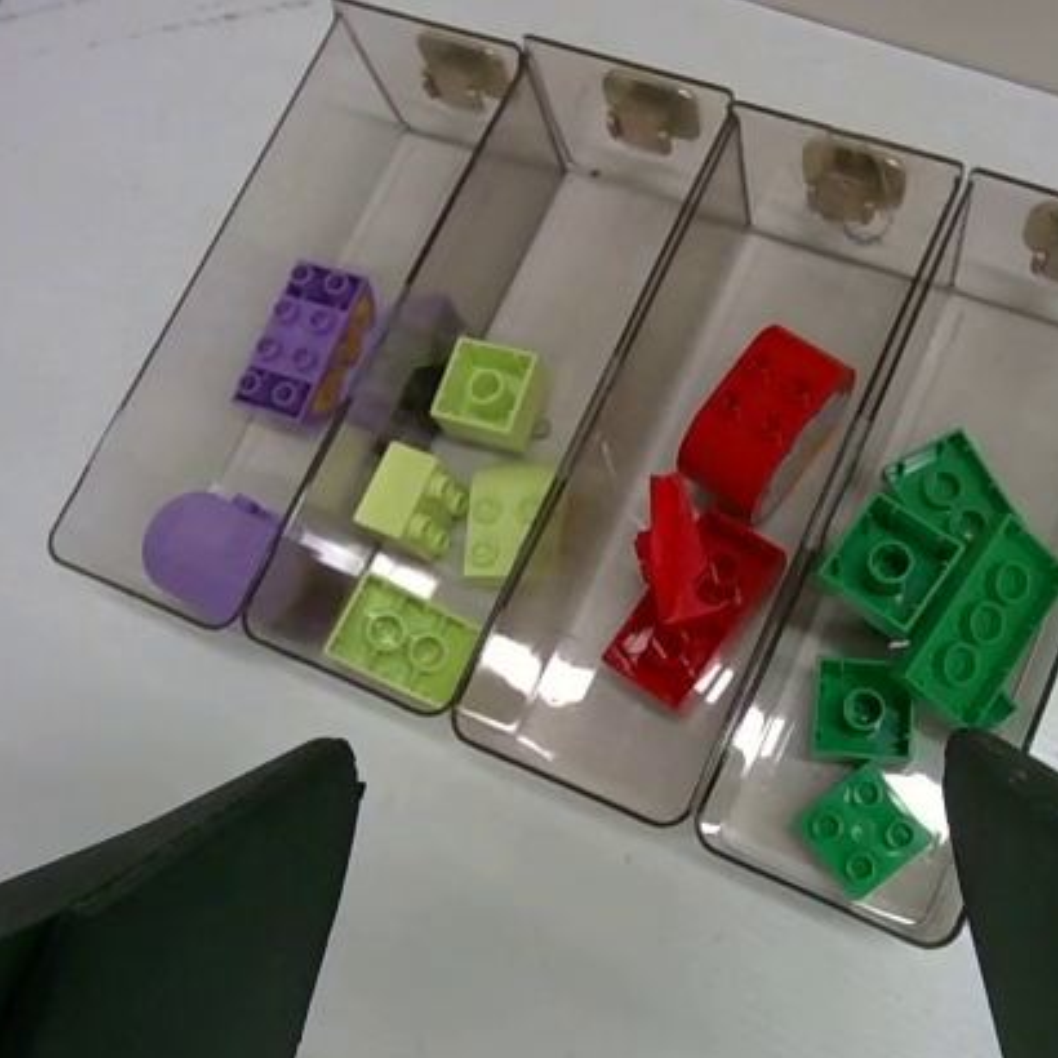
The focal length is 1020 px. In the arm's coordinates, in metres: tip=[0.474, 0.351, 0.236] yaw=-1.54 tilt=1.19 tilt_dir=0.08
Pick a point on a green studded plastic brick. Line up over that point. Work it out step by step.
Green studded plastic brick: at (860, 824)
Where the gripper would land: (742, 865)
Offset right in the image ≈ 0.038 m
Offset up in the image ≈ 0.011 m
Image right, in the arm's axes = (cos(yaw), sin(yaw)) = (cos(-1.54), sin(-1.54)) = (0.031, -1.000)
Image up, in the arm's axes = (-sin(yaw), cos(yaw)) = (1.000, 0.031)
Move = offset right · image right + offset up · image up = 0.038 · (0.031, -1.000) + 0.011 · (1.000, 0.031) = (0.012, -0.038) m
New position = tip + move = (0.474, 0.351) + (0.012, -0.038) = (0.486, 0.313) m
Distance to move = √(0.012² + (-0.038)²) = 0.040 m
Lined up before moving (within 0.02 m)? 0.040 ≥ 0.02, so no
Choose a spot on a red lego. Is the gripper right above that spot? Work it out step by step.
Red lego: at (757, 434)
Where the gripper would land: (742, 865)
Offset right in the image ≈ 0.012 m
Offset up in the image ≈ 0.131 m
Image right, in the arm's axes = (cos(yaw), sin(yaw)) = (cos(-1.54), sin(-1.54)) = (0.031, -1.000)
Image up, in the arm's axes = (-sin(yaw), cos(yaw)) = (1.000, 0.031)
Move = offset right · image right + offset up · image up = 0.012 · (0.031, -1.000) + 0.131 · (1.000, 0.031) = (0.131, -0.008) m
New position = tip + move = (0.474, 0.351) + (0.131, -0.008) = (0.605, 0.343) m
Distance to move = √(0.131² + (-0.008)²) = 0.131 m
Lined up (within 0.02 m)? 0.131 ≥ 0.02, so no
